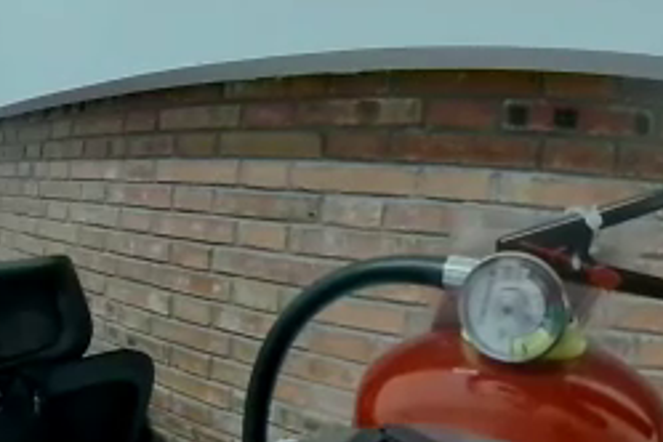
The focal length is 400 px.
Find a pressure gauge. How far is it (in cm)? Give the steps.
Location: (517, 312)
Edges: (459, 307), (568, 307)
Size in pixels = 568 − 459 = 109 px
Physical size ≈ 3.6 cm
Distance = focal length × physical size / size in pixels = 400 × 3.6 / 109 = 13.2 cm
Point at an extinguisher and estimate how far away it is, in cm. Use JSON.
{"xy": [504, 366], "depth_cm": 12.9}
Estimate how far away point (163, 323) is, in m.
0.833
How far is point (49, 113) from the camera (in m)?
0.975
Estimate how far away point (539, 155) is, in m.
0.592
